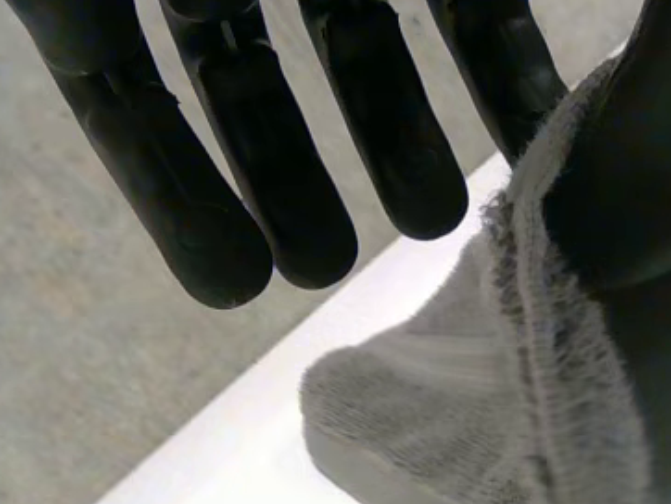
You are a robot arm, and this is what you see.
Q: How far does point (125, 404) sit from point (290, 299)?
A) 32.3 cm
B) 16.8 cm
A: B
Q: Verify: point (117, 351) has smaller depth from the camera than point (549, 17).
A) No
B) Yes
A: B
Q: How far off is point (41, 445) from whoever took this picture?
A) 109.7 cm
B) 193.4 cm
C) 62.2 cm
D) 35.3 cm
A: C
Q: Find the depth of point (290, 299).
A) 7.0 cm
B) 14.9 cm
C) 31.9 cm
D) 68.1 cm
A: D
